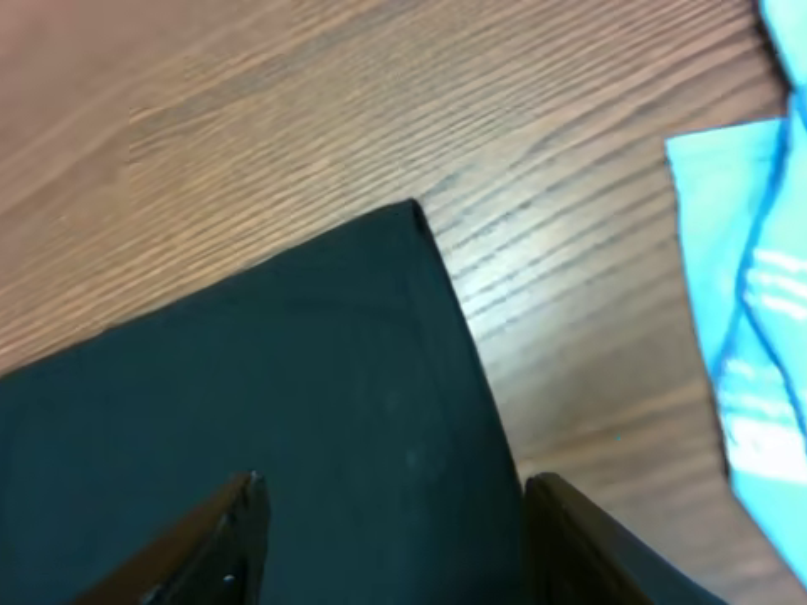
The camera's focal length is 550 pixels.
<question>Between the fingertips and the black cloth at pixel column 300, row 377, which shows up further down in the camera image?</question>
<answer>In the camera image, the fingertips appear further down.</answer>
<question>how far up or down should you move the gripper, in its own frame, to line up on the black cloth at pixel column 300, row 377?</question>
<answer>Move the gripper 63 mm down.</answer>
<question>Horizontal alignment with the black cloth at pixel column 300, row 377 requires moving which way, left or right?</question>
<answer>Pretty sure it's left.</answer>
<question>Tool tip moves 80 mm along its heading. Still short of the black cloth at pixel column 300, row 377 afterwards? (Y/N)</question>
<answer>Y.</answer>
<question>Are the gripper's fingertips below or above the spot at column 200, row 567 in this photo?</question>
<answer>In the photo, the gripper's fingertips are above the spot at column 200, row 567.</answer>
